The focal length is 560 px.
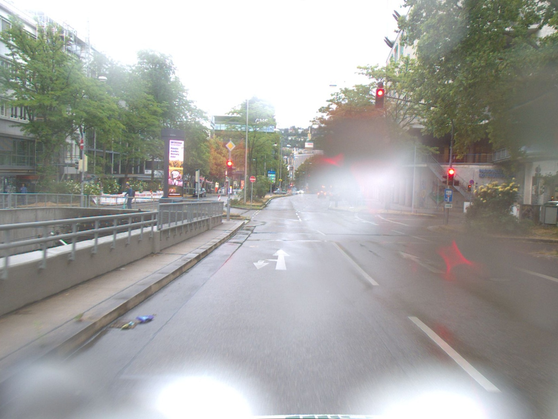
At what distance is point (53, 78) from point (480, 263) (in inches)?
1572

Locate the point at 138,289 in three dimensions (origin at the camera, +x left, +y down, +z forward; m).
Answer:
(2.10, 1.13, 8.52)

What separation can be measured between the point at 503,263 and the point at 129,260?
9.14m

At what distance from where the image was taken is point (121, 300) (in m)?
7.57

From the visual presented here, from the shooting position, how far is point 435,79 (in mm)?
24709

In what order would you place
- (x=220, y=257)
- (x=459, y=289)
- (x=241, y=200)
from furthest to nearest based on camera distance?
(x=241, y=200)
(x=220, y=257)
(x=459, y=289)

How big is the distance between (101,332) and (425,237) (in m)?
17.8

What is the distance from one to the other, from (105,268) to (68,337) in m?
4.36

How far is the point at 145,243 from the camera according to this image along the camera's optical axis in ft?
41.5

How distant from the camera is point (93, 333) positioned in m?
6.16

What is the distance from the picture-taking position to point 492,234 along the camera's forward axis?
22.2 m

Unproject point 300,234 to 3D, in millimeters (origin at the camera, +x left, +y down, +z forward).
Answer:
(-872, 989, 22954)

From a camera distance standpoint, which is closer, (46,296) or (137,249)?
(46,296)

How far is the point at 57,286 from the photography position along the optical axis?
7.76 meters

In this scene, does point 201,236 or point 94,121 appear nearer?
point 201,236

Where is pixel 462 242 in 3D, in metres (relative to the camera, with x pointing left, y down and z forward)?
(-6.88, 1.16, 20.86)

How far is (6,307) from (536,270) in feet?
36.4

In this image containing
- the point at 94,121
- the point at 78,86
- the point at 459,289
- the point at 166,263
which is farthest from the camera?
the point at 94,121

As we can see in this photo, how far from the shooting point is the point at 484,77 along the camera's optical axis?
2613 cm

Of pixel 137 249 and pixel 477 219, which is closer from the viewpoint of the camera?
pixel 137 249

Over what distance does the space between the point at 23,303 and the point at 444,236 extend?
64.5ft

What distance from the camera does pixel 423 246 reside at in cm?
1851

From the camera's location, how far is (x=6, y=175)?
49394 millimetres
